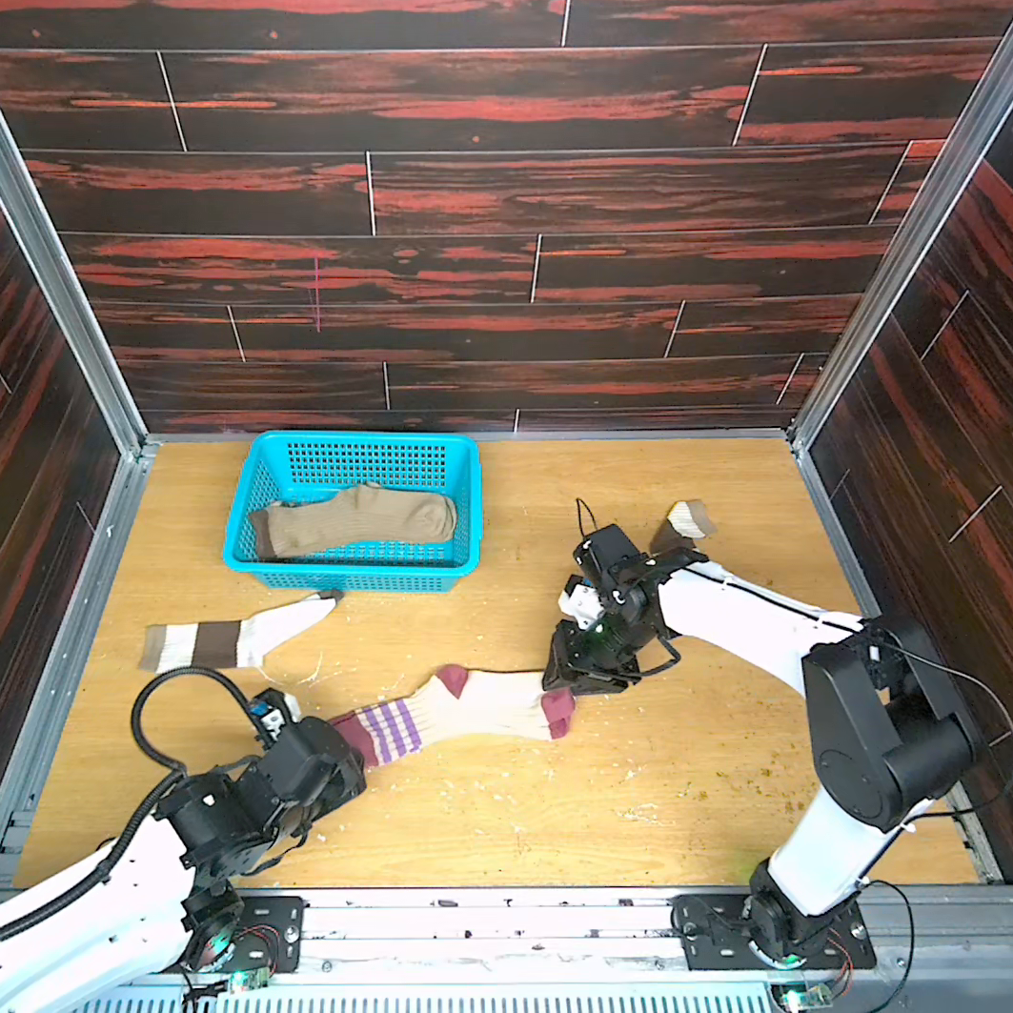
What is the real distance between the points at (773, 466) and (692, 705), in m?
0.477
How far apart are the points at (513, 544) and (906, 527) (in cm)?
55.6
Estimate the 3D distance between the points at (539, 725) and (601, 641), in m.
0.165
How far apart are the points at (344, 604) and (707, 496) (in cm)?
61.2
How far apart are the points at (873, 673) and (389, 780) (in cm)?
55.5
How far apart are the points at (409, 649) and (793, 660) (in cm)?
55.1
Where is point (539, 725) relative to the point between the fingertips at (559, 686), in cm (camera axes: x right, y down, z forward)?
-2.8, 4.5, -1.5
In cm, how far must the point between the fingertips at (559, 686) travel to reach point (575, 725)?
5.6
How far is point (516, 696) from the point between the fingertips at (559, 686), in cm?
5.8
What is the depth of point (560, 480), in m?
1.169
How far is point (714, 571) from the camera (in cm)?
65.0
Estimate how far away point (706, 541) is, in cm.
107.7
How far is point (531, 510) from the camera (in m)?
1.128
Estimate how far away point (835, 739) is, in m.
0.492
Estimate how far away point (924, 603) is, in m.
0.954
